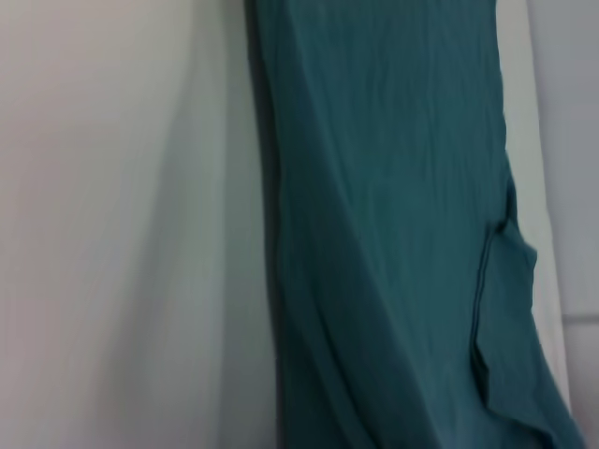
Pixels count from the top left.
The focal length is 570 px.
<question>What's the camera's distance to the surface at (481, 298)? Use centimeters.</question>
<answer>48</answer>
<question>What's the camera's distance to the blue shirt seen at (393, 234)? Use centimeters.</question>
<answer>35</answer>
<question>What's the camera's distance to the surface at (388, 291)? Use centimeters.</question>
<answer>33</answer>
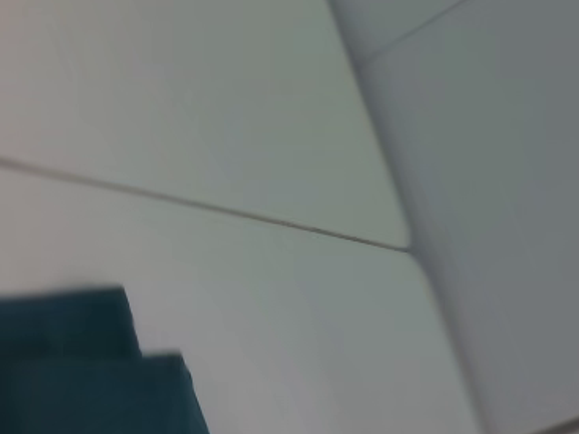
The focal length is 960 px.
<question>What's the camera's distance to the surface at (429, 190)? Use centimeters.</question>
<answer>85</answer>
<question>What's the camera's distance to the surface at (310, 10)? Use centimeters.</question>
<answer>89</answer>
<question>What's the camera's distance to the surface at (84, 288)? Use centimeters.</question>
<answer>47</answer>
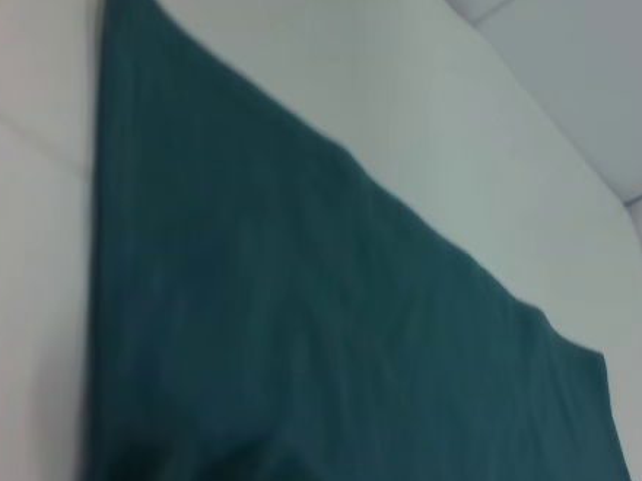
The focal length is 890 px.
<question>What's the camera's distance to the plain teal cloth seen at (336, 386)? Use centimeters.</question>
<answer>41</answer>
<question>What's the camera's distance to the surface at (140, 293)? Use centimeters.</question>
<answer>33</answer>
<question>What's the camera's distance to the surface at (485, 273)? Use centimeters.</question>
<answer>64</answer>
